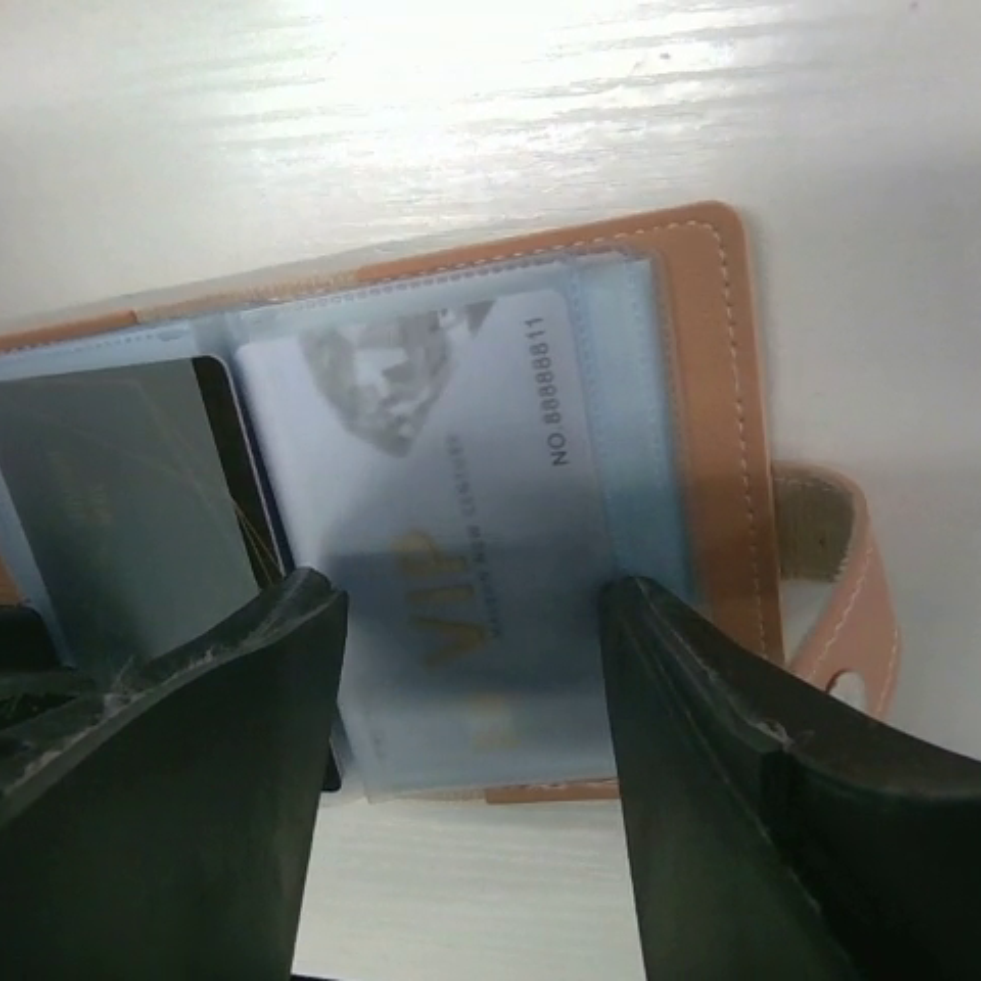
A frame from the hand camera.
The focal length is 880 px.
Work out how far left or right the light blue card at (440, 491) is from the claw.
left 5 millimeters
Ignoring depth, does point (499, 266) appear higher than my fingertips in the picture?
yes
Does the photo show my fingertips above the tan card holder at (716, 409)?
no
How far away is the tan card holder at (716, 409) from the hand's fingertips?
about 51 millimeters
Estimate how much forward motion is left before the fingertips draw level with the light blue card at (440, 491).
about 14 millimeters
